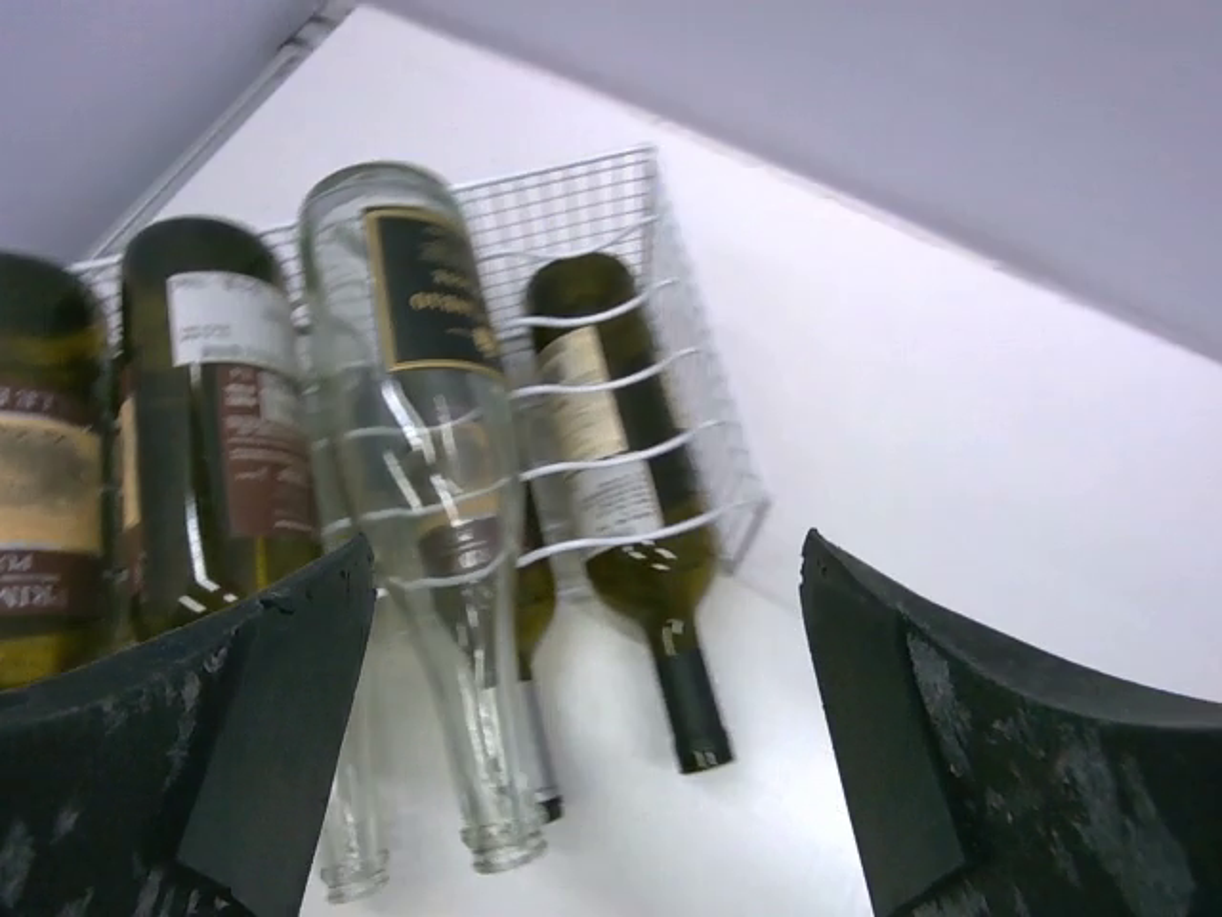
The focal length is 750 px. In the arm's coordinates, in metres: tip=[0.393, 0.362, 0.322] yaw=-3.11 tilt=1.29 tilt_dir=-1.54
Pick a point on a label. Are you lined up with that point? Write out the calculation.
Label: at (434, 325)
Going straight down, the gripper lands at: (611, 715)
Gap right in the picture ~ -0.069 m
Gap up in the picture ~ 0.135 m
Picture right, in the arm's axes = (cos(yaw), sin(yaw)) = (cos(-3.11), sin(-3.11)) = (-1.000, -0.032)
Picture up, in the arm's axes = (-sin(yaw), cos(yaw)) = (0.032, -1.000)
Move = gap right * picture right + gap up * picture up = -0.069 * (-1.000, -0.032) + 0.135 * (0.032, -1.000) = (0.073, -0.133) m
New position = tip + move = (0.393, 0.362) + (0.073, -0.133) = (0.466, 0.229) m
Length of the move = sqrt(0.073**2 + (-0.133)**2) = 0.152 m
Lined up (within 0.02 m)? 0.152 >= 0.02, so no
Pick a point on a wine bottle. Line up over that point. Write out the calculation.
Wine bottle: at (52, 329)
Going straight down, the gripper lands at: (611, 715)
Gap right in the picture ~ -0.246 m
Gap up in the picture ~ 0.149 m
Picture right, in the arm's axes = (cos(yaw), sin(yaw)) = (cos(-3.11), sin(-3.11)) = (-1.000, -0.032)
Picture up, in the arm's axes = (-sin(yaw), cos(yaw)) = (0.032, -1.000)
Move = gap right * picture right + gap up * picture up = -0.246 * (-1.000, -0.032) + 0.149 * (0.032, -1.000) = (0.251, -0.141) m
New position = tip + move = (0.393, 0.362) + (0.251, -0.141) = (0.644, 0.221) m
Length of the move = sqrt(0.251**2 + (-0.141)**2) = 0.288 m
Lined up to begin with (within 0.02 m)? 0.288 >= 0.02, so no
